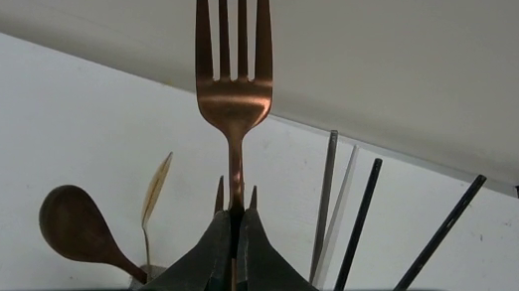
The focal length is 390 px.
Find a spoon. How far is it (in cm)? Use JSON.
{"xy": [74, 227], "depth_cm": 19.3}
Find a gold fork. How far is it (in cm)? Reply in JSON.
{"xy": [233, 105], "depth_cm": 13.8}
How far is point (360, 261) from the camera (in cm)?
35.3
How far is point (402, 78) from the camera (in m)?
0.346
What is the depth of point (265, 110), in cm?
13.9
